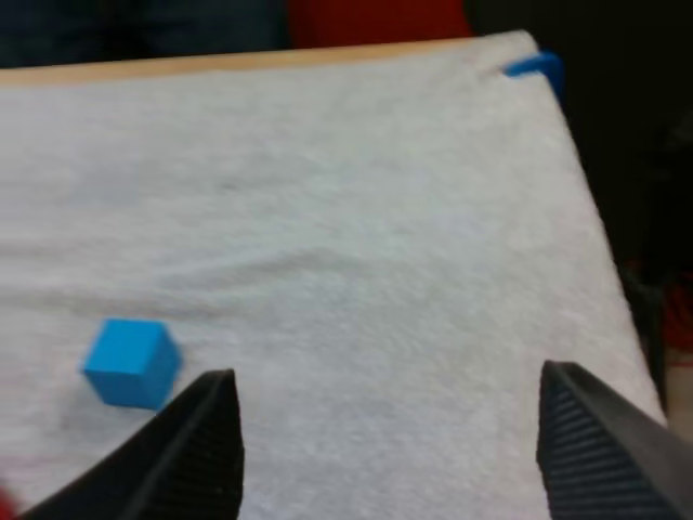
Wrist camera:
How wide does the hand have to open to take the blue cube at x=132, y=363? 5.5 centimetres
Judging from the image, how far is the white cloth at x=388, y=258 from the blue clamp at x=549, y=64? 28.9 centimetres
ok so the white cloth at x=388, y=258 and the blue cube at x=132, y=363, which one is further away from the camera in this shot the white cloth
